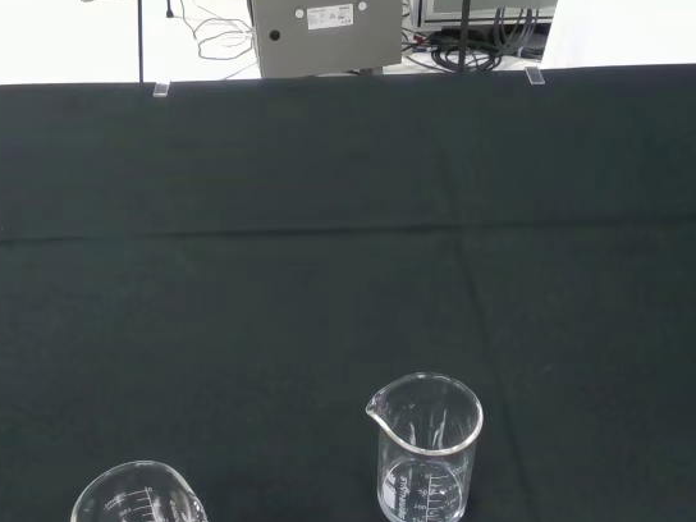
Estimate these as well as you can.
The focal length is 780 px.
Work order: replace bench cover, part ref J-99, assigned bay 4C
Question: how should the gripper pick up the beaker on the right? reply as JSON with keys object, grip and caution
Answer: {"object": "right-hand glass beaker", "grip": "close gently around the upright sides, below the rim", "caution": "glass can break, so use low force and keep off the pouring spout"}

Question: In this picture, how far from the camera is the point at (289,36)? (Unit: millimetres)
Answer: Roughly 2067 mm from the viewpoint.

Question: How much distance separates the camera from the grey metal box @ (325,14)? (Unit: millimetres)
Answer: That's 2049 mm.

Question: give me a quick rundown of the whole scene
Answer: A dark cloth with visible creases fills most of the view, with two clear glass beakers near the bottom edge, the left one cut off by the frame. Beyond the cloth there's a grey box with a white label, plus some other equipment and wiring on a bright surface.

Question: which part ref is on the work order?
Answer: The part ref is J-99.

Question: Is the distance from the camera to the point at (682,21) greater than the distance to the point at (340,448)? (yes/no)
Answer: yes

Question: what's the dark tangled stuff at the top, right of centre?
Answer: It's a bundle of cables.

Question: Has the point at (50,96) got more than 570 mm of space between it and the camera? (yes/no)
Answer: yes

